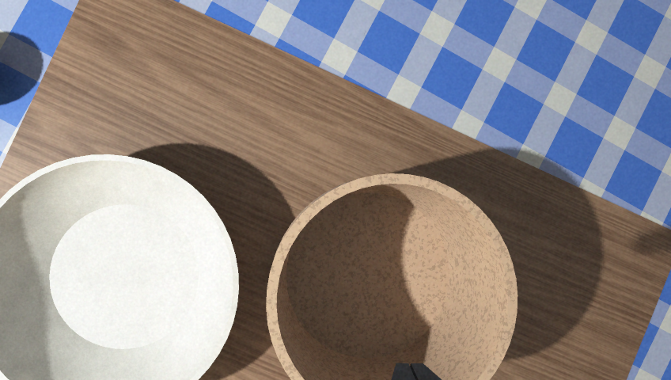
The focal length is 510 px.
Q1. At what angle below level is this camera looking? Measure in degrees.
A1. 85 degrees

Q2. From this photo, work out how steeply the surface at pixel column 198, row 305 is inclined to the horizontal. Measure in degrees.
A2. 45 degrees

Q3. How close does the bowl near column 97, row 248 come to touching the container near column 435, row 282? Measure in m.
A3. 0.017 metres

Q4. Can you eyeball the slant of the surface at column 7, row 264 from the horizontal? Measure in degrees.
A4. 53 degrees

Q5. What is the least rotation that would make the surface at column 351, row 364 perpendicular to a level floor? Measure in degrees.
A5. 6 degrees

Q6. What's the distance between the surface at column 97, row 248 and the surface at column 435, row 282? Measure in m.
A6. 0.200 metres

